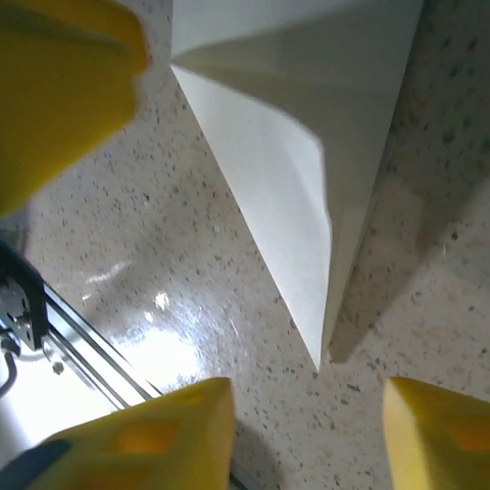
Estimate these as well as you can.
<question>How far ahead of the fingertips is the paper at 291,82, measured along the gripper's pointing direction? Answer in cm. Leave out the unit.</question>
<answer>7.3</answer>
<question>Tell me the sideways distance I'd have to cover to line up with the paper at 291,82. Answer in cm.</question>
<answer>0.5 left</answer>
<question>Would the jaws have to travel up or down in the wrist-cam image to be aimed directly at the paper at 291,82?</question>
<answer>up</answer>
